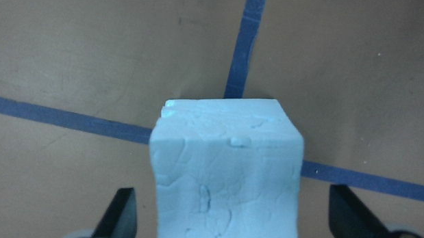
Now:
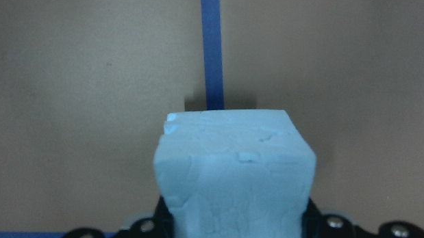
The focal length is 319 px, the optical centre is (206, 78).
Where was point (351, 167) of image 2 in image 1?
out of view
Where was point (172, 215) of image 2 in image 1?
on the gripper
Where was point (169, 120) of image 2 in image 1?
moved
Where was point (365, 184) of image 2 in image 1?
out of view
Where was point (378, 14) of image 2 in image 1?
out of view
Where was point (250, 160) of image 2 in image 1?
moved
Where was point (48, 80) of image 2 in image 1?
out of view
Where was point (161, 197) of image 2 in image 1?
on the gripper
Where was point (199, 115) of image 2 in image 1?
moved
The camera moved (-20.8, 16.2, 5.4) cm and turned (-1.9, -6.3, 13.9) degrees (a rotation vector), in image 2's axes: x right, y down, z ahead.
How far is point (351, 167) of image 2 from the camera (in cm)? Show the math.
Match in image 1: out of view, so can't triangulate
Depth ≈ 18.9 cm
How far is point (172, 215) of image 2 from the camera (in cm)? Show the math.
Match in image 1: it moves with the camera, so can't triangulate
Depth ≈ 12.2 cm
